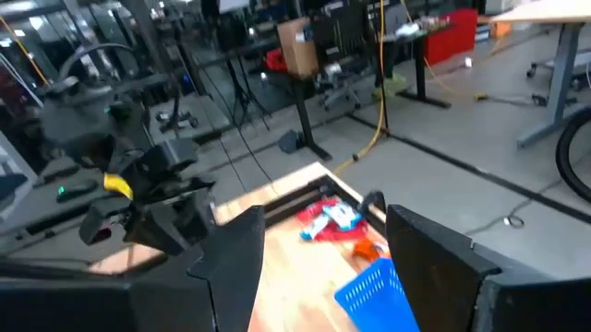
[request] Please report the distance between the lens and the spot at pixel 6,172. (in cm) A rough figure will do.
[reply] Approximately 262 cm.
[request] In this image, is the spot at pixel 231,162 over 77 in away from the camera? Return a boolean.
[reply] true
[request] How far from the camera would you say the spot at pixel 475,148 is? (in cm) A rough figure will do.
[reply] 231 cm, roughly.
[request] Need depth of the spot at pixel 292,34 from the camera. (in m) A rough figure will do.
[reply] I'd say 2.26 m.
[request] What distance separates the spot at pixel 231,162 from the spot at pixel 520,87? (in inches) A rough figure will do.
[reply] About 118 in, straight-line.
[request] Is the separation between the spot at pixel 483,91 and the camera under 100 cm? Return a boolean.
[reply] false
